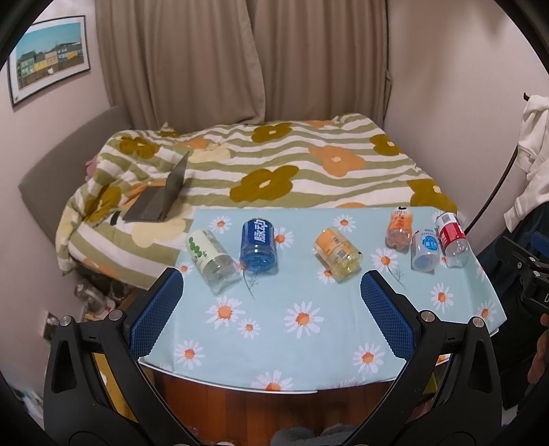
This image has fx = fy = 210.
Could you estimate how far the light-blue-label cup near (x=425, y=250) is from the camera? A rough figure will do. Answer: 13 inches
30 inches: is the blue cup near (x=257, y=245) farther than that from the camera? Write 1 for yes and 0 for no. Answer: 0
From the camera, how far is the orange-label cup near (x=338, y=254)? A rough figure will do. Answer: 14 inches
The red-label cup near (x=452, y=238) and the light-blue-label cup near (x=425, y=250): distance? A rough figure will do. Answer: 4 inches
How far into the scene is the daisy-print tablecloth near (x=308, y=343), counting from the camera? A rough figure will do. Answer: 11 inches
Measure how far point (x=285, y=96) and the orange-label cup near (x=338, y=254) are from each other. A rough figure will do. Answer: 56 inches
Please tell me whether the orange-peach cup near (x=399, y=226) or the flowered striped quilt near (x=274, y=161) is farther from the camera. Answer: the flowered striped quilt
